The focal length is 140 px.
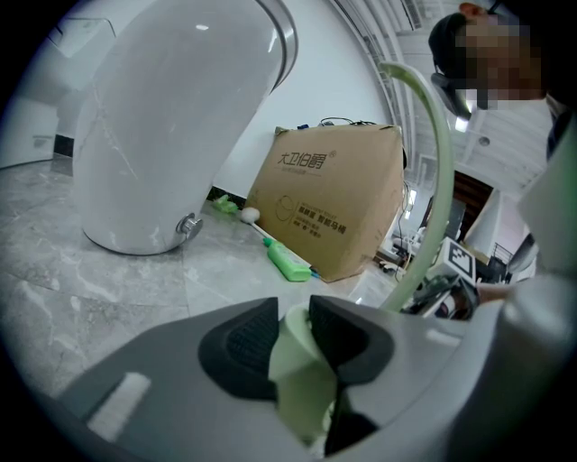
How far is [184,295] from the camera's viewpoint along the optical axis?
160 mm

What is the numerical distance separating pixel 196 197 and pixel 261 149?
844mm

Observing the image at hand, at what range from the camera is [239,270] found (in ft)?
0.978

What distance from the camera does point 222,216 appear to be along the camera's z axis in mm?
646

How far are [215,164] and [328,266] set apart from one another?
0.450 meters

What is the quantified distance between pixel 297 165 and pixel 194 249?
59.9cm

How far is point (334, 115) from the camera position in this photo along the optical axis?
3.639ft

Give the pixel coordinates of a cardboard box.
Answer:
(329, 199)

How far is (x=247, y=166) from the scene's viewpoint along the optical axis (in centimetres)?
88.8

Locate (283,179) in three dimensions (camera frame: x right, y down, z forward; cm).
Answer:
(-4.8, -27.5, 71.9)

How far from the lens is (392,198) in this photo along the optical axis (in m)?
0.496

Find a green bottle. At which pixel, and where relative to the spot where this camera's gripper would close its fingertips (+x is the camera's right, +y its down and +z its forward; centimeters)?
(289, 263), offset (-1.5, 4.5, 26.4)

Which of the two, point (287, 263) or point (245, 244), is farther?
point (245, 244)

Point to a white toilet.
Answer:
(172,117)

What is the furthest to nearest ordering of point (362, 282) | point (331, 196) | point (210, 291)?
point (362, 282) > point (331, 196) > point (210, 291)

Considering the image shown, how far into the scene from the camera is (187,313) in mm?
138

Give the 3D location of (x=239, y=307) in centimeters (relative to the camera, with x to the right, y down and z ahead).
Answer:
(-3.3, 4.9, 7.5)

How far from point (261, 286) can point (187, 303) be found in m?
0.153

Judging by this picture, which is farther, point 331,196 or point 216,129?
point 331,196

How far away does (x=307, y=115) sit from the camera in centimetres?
96.0
